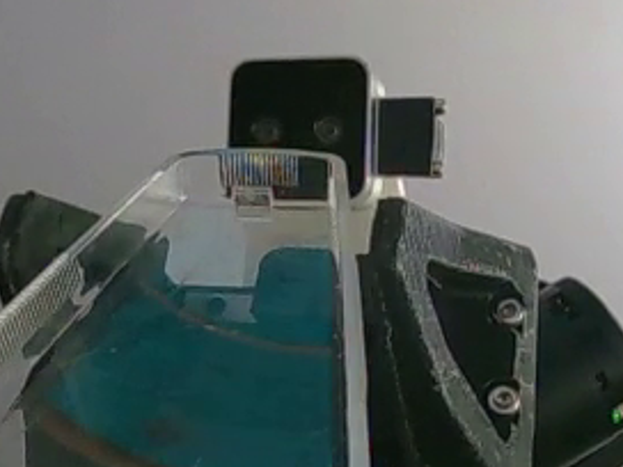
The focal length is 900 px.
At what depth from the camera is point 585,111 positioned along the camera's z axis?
71.1cm

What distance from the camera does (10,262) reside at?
6.61 inches

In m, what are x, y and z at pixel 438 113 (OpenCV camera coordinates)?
(0.037, -0.035, 0.257)

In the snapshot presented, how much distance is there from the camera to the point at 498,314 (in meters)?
0.202

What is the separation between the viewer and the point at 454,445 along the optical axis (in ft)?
0.560

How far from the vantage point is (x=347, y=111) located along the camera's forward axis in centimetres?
25.0

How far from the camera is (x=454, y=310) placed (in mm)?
200

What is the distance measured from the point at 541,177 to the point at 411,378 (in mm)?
584

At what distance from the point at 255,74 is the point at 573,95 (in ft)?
1.680

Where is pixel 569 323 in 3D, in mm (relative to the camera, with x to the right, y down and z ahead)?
(85, 30, 291)

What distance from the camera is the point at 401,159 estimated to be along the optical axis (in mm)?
251

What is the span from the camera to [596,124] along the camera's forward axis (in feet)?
2.334

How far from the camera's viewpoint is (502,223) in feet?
2.362

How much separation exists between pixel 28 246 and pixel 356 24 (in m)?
0.584

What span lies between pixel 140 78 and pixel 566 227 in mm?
367

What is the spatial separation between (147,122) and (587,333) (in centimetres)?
51.8

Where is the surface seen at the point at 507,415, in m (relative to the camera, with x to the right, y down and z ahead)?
(0.042, 0.039, 0.191)
